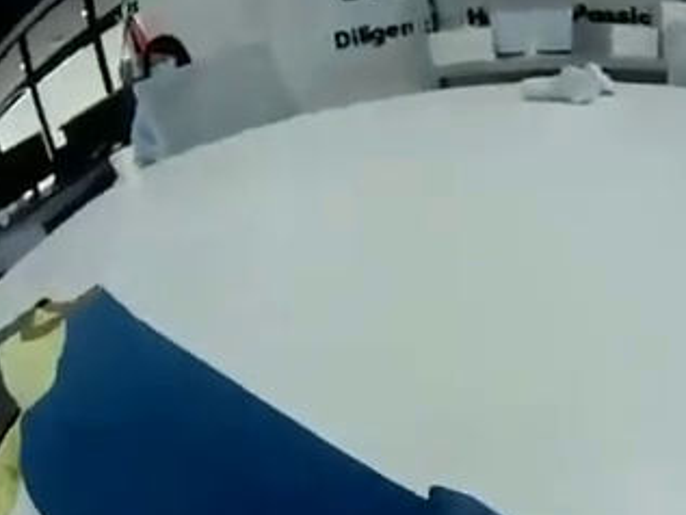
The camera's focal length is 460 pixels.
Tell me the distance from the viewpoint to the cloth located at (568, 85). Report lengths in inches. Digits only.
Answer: 24.3
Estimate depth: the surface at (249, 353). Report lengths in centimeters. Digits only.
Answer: 24.7
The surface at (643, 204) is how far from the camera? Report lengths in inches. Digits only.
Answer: 11.2
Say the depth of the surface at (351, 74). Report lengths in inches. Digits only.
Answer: 98.9
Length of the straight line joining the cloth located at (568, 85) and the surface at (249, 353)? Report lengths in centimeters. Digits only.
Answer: 62.8
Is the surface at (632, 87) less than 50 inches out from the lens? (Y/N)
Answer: Y.
